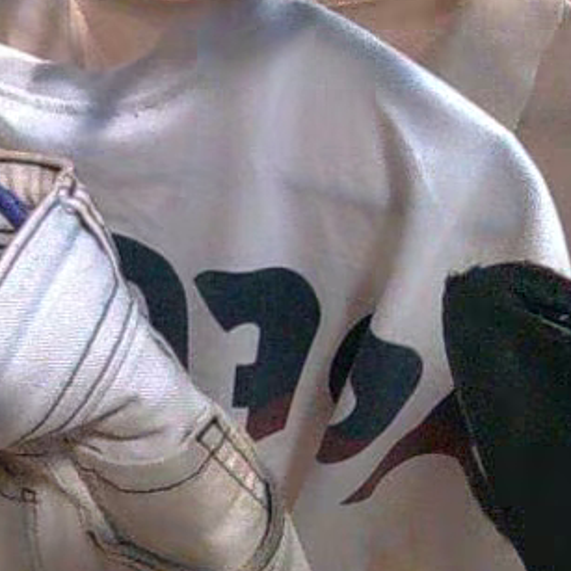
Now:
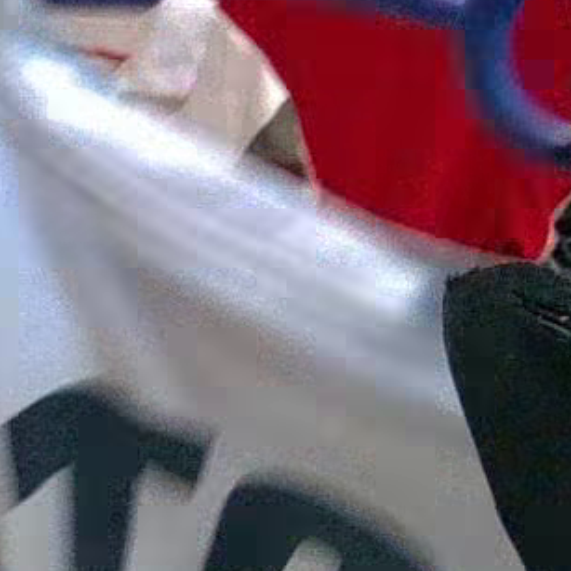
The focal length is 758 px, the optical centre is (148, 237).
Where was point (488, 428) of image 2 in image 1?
on the gripper
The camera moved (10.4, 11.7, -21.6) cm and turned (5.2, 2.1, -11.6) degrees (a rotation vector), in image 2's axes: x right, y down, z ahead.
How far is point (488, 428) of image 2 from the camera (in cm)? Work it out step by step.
In image 1: it moves with the camera, so can't triangulate
Depth by eye ≈ 8.7 cm
